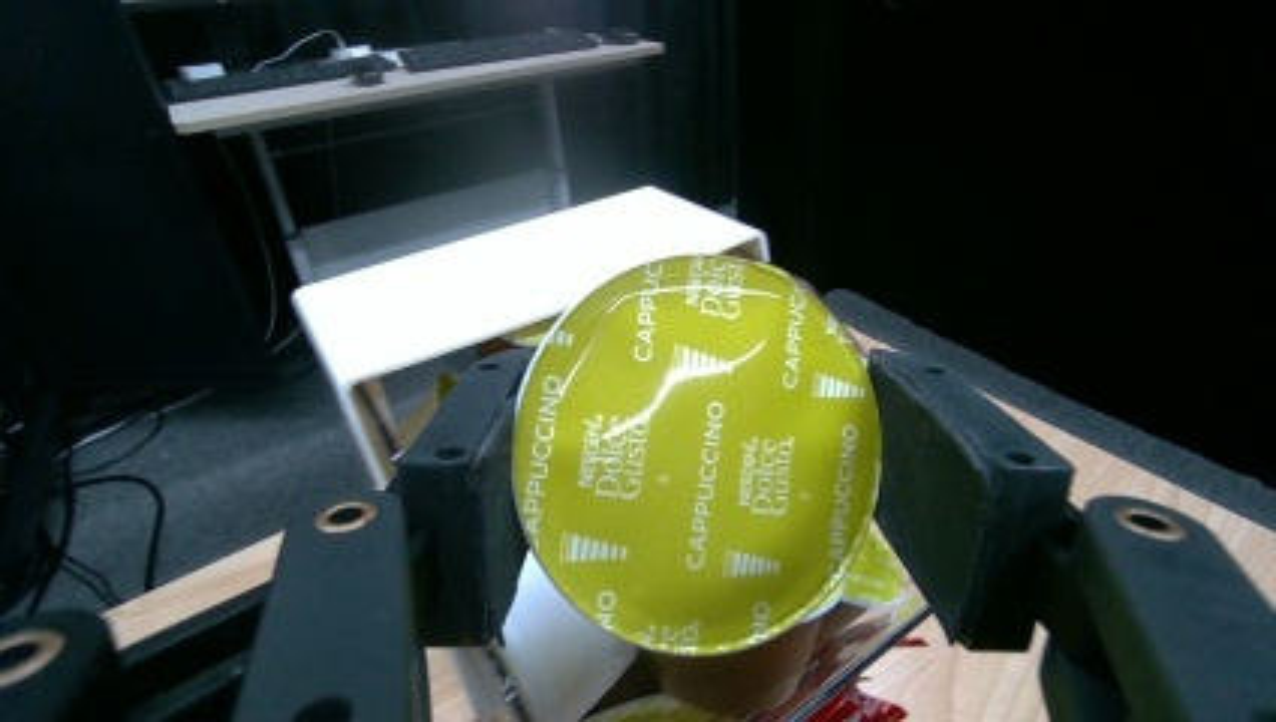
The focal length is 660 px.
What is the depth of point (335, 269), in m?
1.679
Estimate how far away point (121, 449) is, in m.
1.549
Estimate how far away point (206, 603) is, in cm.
40.8
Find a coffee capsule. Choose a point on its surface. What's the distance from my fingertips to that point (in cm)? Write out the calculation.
Where the fingertips would meet: pixel (694, 404), depth: about 11.4 cm
Coffee capsule: pixel (693, 452), depth: about 7.4 cm
Ahead = object depth - fingertip depth = 7.4 - 11.4 = -4.0 cm
Right of the fingertips: about -0.3 cm
Down from the fingertips: about 0.3 cm
Straight-line distance = sqrt(ahead^2 + right^2 + down^2) = sqrt((-4.0)^2 + (-0.3)^2 + 0.3^2) = 4.0 cm
